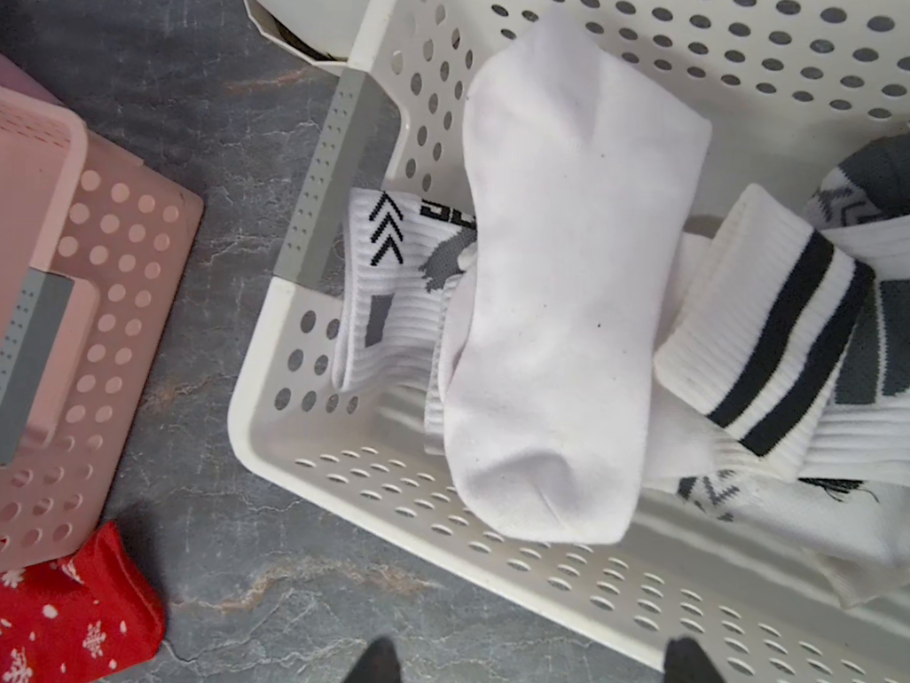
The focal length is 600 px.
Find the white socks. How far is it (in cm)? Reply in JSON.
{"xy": [556, 282], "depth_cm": 20.9}
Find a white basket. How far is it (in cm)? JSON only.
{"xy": [867, 652], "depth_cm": 22.6}
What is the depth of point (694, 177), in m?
0.212
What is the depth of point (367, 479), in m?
0.231
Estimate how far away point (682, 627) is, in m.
0.195
